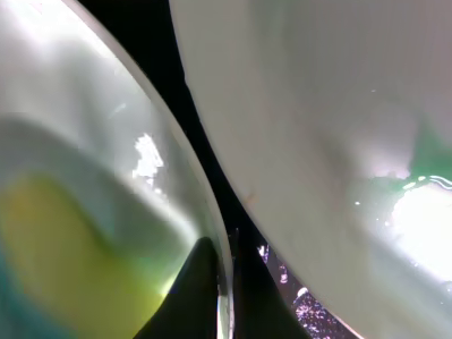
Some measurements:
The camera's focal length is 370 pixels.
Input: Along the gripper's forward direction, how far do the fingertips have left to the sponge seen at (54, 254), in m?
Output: 0.011 meters
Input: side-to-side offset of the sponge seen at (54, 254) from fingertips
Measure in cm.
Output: left 4.9 centimeters
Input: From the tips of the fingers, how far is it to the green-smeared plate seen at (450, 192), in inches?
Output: 2.3 inches
